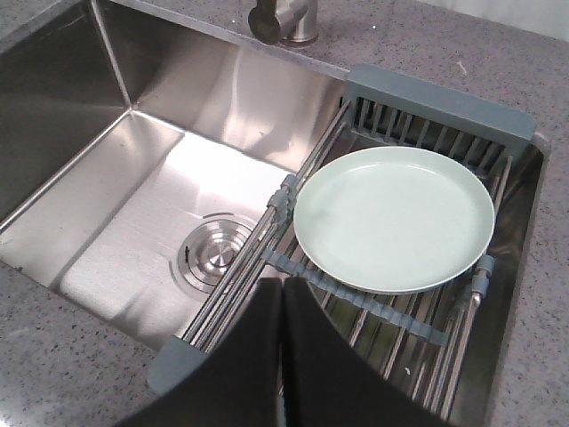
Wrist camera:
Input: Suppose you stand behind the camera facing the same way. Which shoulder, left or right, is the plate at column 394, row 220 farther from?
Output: left
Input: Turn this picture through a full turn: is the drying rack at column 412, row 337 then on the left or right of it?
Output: right
